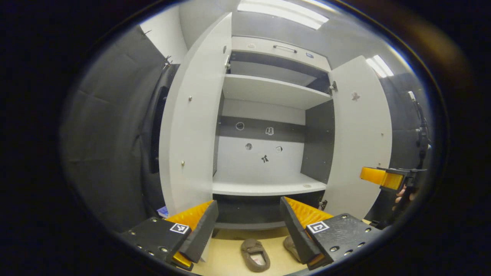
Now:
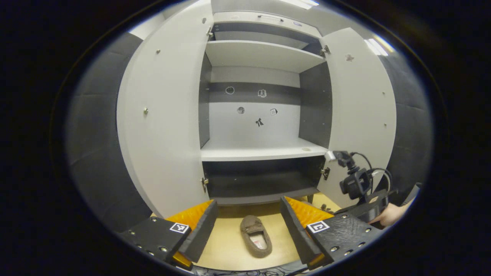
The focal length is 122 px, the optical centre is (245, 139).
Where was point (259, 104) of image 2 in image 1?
[266, 141]
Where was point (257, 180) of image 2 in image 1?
[259, 211]
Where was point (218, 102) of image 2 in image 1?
[227, 137]
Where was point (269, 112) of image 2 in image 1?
[275, 150]
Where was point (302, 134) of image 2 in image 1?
[304, 171]
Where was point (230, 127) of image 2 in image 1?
[237, 161]
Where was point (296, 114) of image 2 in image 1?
[300, 151]
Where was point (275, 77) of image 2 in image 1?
[282, 114]
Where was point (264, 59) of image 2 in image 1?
[275, 97]
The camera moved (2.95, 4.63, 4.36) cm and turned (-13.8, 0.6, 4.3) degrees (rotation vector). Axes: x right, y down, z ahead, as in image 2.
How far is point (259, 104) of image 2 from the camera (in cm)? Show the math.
Match in image 1: (266, 141)
Lens distortion: too large to triangulate
Depth ≈ 57.3 cm
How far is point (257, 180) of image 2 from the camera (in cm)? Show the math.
Match in image 1: (259, 211)
Lens distortion: too large to triangulate
Depth ≈ 50.3 cm
